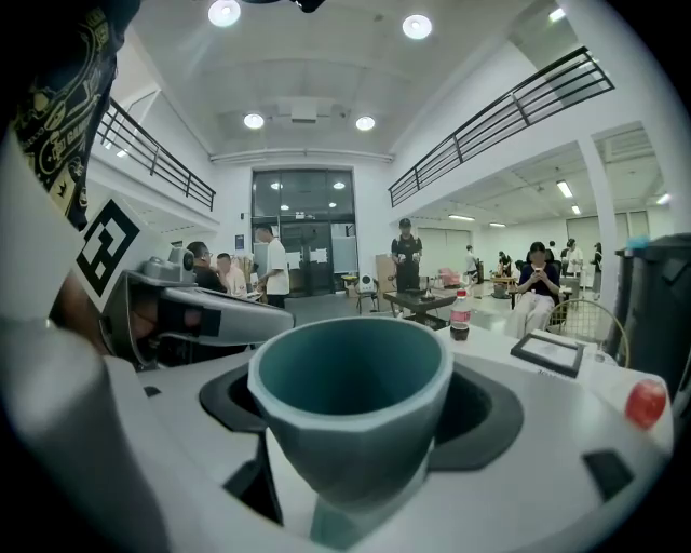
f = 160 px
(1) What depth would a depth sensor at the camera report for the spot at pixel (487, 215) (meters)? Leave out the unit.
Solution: 4.15
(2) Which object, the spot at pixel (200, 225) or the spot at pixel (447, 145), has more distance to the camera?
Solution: spot at pixel (200, 225)
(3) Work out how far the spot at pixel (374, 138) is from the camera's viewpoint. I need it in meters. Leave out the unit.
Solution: 4.48
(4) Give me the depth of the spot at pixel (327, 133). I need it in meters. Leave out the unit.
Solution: 4.16
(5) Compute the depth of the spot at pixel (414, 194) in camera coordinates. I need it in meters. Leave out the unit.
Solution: 4.08
